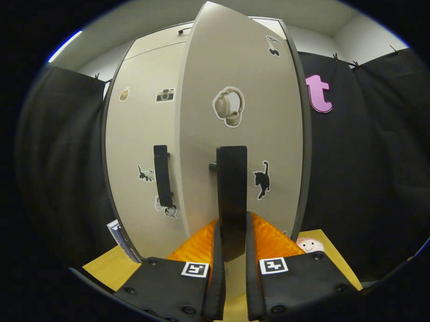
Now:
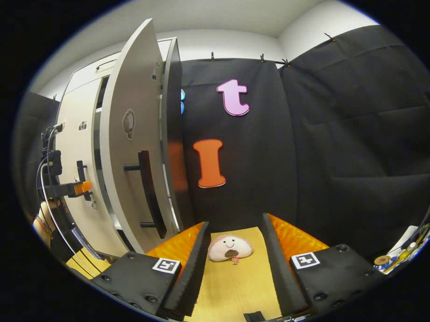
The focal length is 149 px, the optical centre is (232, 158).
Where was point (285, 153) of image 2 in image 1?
[360, 157]
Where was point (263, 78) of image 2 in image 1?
[341, 78]
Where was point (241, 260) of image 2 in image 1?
hidden
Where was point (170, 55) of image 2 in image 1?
[289, 36]
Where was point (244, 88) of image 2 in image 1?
[327, 85]
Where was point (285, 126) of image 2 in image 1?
[362, 129]
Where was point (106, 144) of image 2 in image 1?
moved
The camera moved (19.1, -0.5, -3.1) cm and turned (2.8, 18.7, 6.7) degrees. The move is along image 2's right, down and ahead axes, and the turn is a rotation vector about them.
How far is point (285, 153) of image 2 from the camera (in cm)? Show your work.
In image 1: (360, 157)
Lens distortion: too large to triangulate
Estimated depth ~ 96.4 cm
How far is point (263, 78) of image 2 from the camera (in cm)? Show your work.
In image 1: (341, 78)
Lens distortion: too large to triangulate
Estimated depth ~ 91.9 cm
